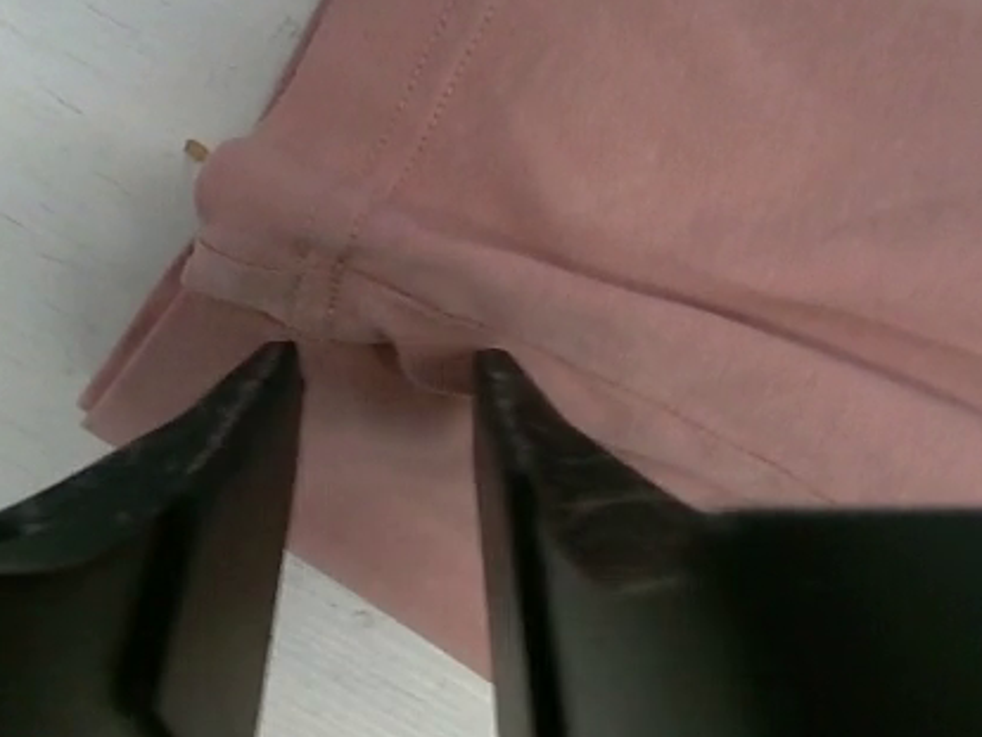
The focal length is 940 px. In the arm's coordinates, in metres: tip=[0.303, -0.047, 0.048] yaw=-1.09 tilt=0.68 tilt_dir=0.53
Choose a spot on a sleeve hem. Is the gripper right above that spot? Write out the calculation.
Sleeve hem: pixel (364, 197)
Going straight down, the gripper lands at: (392, 333)
Gap right in the picture ≈ -0.005 m
Gap up in the picture ≈ 0.024 m
Picture right, in the arm's axes = (cos(yaw), sin(yaw)) = (cos(-1.09), sin(-1.09)) = (0.462, -0.887)
Picture up, in the arm's axes = (-sin(yaw), cos(yaw)) = (0.887, 0.462)
Move = gap right × picture right + gap up × picture up = -0.005 × (0.462, -0.887) + 0.024 × (0.887, 0.462) = (0.019, 0.016) m
Goal = tip + move = (0.303, -0.047) + (0.019, 0.016) = (0.322, -0.031) m
Distance to move = √(0.019² + 0.016²) = 0.025 m
Lined up (within 0.02 m)? 0.025 ≥ 0.02, so no
